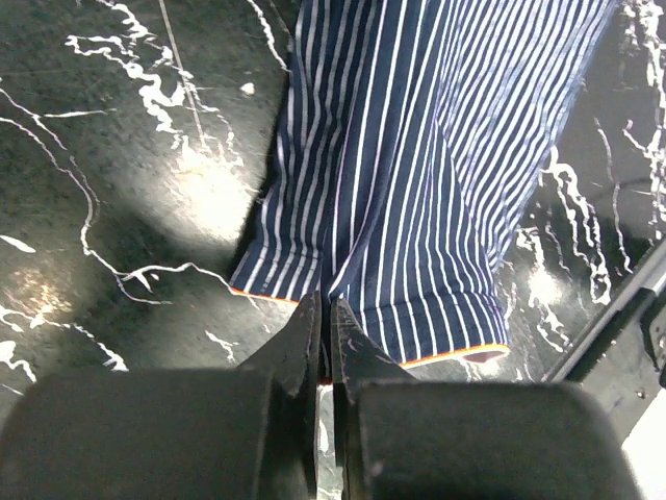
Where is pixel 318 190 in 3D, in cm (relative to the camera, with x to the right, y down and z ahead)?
(-0.7, -2.7, 17.5)

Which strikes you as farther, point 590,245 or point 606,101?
point 590,245

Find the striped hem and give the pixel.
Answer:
(416, 156)

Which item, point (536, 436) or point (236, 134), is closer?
point (536, 436)

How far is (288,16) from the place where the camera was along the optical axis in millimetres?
168

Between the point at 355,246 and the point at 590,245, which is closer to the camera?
the point at 355,246

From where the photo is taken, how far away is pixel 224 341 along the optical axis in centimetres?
18.3

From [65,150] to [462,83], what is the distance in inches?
7.13

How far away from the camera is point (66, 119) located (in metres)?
0.139

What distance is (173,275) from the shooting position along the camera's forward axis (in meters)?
0.167

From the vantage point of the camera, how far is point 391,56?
16.8cm

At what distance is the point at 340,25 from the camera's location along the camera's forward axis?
171 mm

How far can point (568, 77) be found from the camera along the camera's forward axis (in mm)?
245

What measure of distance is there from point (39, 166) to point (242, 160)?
0.072m

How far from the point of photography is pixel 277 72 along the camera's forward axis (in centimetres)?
17.0

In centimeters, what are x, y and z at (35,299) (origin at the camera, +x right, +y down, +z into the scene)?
(-10.8, 1.7, 14.6)

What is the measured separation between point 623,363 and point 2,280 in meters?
0.450

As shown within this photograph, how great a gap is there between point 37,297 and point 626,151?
1.245 feet
